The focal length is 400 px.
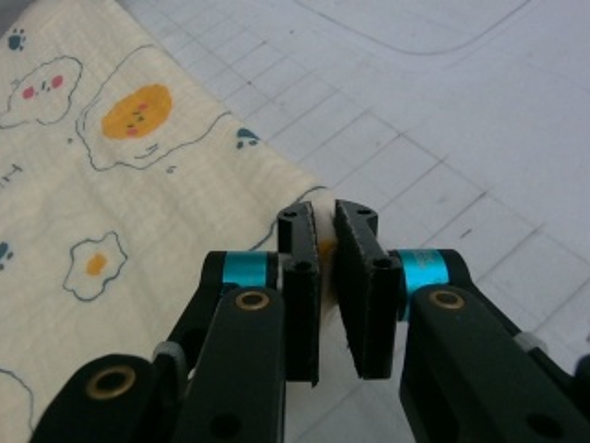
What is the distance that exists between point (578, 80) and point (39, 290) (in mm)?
226

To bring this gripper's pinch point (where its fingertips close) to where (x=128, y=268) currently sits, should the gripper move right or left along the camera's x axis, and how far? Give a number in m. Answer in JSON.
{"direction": "left", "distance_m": 0.069}

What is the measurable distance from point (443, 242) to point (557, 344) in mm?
41

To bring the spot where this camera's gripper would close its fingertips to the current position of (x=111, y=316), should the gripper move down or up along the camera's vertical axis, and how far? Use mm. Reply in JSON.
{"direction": "down", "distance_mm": 28}

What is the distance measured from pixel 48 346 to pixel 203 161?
0.090m

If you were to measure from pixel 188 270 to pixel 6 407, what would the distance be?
0.265 feet

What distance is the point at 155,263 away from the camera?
5.71 inches

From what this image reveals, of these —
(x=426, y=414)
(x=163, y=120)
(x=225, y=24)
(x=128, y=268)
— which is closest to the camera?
(x=426, y=414)

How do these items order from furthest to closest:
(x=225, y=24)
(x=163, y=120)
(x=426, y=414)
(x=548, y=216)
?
(x=225, y=24) → (x=163, y=120) → (x=548, y=216) → (x=426, y=414)

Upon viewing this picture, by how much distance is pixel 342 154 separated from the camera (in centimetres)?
16.1

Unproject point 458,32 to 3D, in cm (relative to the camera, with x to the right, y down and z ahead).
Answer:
(7.3, -8.5, 18.2)

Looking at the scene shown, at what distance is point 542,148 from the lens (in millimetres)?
143

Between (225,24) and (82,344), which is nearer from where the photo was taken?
(82,344)

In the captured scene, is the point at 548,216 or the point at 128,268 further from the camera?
the point at 128,268

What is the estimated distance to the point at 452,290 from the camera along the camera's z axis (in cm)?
7.1

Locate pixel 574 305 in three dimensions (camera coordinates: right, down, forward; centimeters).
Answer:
(7.9, 2.4, 11.5)

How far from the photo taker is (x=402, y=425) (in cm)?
10.9

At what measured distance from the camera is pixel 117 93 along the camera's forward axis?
0.201 metres

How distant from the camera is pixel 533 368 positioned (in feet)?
0.176

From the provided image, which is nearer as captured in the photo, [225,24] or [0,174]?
[0,174]

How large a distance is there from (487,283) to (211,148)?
112mm

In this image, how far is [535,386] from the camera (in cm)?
5.0

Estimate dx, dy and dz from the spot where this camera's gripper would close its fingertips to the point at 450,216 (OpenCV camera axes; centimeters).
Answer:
(4.7, -0.8, 2.4)

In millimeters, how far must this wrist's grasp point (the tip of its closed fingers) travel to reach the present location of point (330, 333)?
26

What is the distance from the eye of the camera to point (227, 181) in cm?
14.5

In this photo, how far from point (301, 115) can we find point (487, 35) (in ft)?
0.289

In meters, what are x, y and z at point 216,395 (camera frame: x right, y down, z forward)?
(-0.010, 0.021, 0.049)
